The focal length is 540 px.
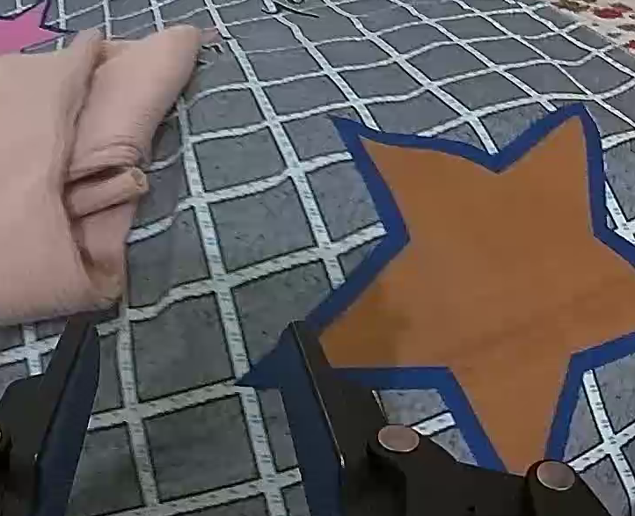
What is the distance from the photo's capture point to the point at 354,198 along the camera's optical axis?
21.6 centimetres

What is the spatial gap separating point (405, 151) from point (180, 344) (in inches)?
4.80

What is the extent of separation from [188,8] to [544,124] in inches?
11.49

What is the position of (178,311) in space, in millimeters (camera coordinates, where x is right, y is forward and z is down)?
(-51, 197, 20)

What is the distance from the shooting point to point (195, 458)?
17.8 centimetres

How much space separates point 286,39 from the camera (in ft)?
1.051

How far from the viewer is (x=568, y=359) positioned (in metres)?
0.195

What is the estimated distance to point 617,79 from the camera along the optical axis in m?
0.258

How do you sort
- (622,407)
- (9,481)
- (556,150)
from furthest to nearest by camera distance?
(556,150) > (622,407) > (9,481)

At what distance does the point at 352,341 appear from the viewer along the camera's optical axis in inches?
7.72

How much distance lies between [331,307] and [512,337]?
2.81 inches

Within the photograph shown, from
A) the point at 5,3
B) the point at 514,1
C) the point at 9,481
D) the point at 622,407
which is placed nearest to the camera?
the point at 9,481

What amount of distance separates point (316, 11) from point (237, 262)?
238mm

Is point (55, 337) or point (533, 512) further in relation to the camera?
point (55, 337)

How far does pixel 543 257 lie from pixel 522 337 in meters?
0.032

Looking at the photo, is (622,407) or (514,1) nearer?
(622,407)

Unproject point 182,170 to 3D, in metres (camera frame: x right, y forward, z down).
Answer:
(-0.059, 0.231, -0.039)

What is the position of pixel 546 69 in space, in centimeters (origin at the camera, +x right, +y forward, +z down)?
(13.1, 26.8, -9.7)

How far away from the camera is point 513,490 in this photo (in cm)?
7.8

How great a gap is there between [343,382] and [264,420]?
0.320 feet

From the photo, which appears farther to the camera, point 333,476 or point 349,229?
point 349,229

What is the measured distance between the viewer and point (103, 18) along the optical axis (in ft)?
1.304

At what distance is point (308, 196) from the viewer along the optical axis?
218mm
